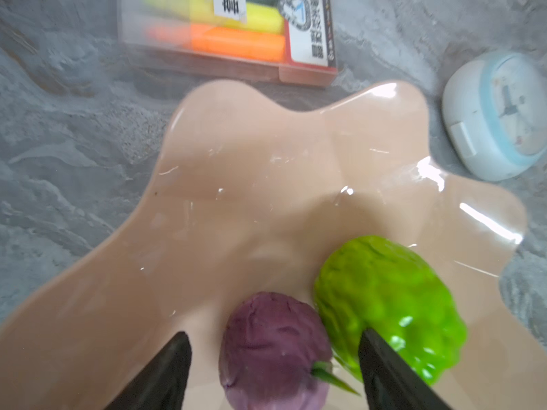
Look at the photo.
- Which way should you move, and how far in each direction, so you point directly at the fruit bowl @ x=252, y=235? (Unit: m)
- Left: 0.011 m, up: 0.016 m.
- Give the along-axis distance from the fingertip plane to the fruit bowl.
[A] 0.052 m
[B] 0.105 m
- A
